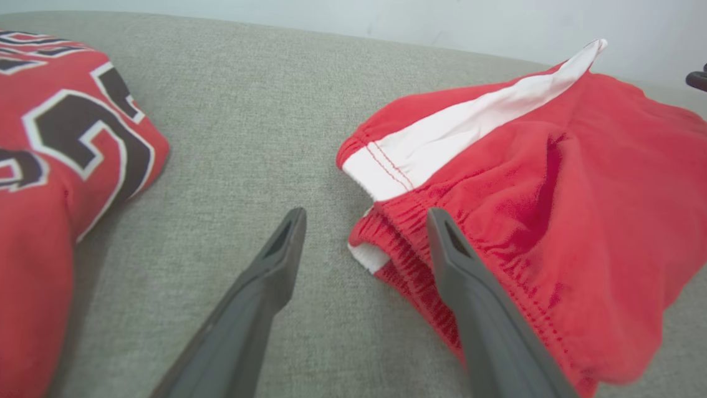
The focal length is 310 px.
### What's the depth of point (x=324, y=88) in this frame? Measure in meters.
0.190 m

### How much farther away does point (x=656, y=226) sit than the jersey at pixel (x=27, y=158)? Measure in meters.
0.061 m

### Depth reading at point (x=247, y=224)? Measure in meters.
0.129 m

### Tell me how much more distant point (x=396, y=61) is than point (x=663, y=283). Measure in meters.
0.101 m

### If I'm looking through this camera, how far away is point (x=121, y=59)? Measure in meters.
0.187 m

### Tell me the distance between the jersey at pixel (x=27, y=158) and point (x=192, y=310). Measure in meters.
0.068 m

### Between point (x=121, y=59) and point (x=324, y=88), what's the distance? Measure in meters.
0.129 m

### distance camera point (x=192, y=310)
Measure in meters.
0.109 m

